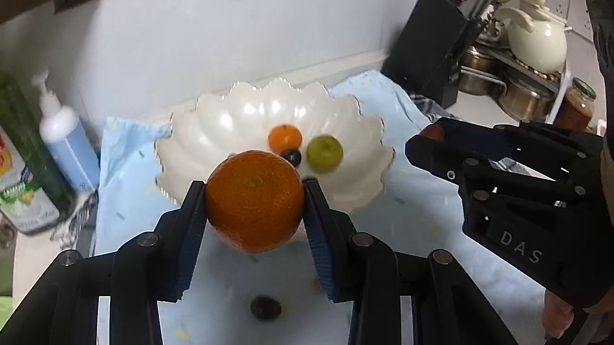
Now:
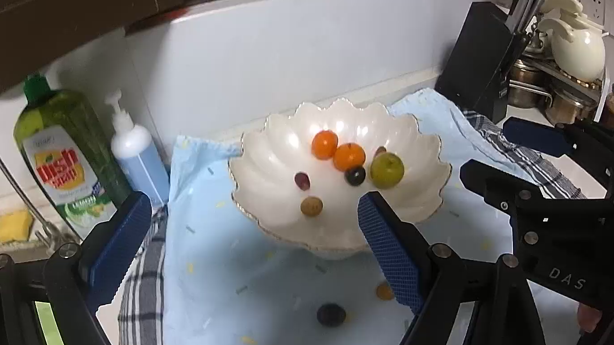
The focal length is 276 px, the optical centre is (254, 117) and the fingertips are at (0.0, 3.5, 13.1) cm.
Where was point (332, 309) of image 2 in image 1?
[266, 301]
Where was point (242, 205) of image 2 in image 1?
[167, 189]
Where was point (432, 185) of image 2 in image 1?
[373, 169]
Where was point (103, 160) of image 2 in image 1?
[30, 144]
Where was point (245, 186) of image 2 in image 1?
[172, 169]
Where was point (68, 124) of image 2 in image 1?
out of view
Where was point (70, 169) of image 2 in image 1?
out of view
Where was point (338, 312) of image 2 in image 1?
[272, 306]
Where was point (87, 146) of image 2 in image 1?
[14, 130]
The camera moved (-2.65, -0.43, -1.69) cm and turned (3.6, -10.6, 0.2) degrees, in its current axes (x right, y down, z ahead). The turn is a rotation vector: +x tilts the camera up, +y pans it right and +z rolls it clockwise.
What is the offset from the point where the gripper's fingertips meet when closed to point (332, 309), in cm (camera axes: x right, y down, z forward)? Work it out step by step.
In image 1: (266, 301)
Lens distortion: too large to triangulate
Depth ≈ 20.6 cm
Right of the camera ≈ 7.4 cm
Down from the camera ≈ 18.0 cm
From the fingertips = (right, down, depth) − fingertips = (7.4, 18.0, 20.6) − (0.0, 3.5, 13.1) = (7.4, 14.5, 7.5) cm
Would closing now pinch that exact spot? no
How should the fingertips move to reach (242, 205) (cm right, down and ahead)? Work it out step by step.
In image 1: (167, 189)
Lens distortion: too large to triangulate
Depth ≈ 29.2 cm
Right of the camera ≈ -1.3 cm
Down from the camera ≈ 9.6 cm
From the fingertips = (right, down, depth) − fingertips = (-1.3, 9.6, 29.2) − (0.0, 3.5, 13.1) = (-1.3, 6.1, 16.1) cm
Would closing now pinch that exact spot? no
